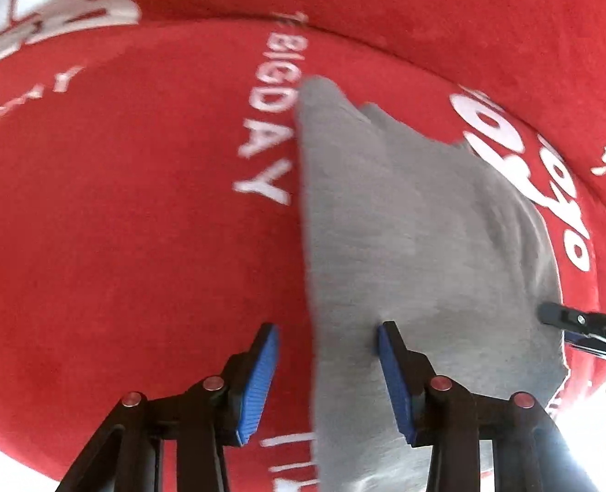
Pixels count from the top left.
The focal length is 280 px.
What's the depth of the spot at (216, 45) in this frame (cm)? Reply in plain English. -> The depth is 20.3 centimeters.
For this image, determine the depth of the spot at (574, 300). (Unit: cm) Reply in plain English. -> The camera is 25.7 centimeters from the spot at (574, 300).
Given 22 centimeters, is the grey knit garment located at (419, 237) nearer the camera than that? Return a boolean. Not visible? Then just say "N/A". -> True.
